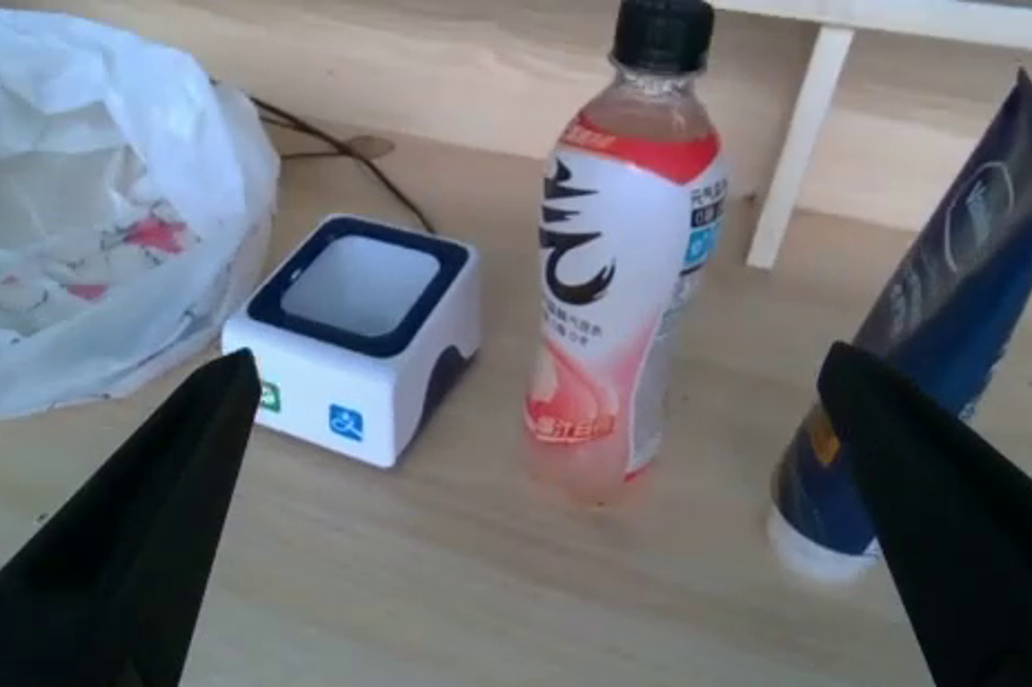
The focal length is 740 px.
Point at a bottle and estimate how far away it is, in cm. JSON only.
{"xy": [634, 178], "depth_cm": 23.5}
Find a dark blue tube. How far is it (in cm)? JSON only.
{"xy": [946, 312], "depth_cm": 23.0}
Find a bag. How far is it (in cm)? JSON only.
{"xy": [32, 167], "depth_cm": 55.5}
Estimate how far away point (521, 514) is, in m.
0.348
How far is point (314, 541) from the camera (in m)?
0.334
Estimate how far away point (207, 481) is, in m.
0.098
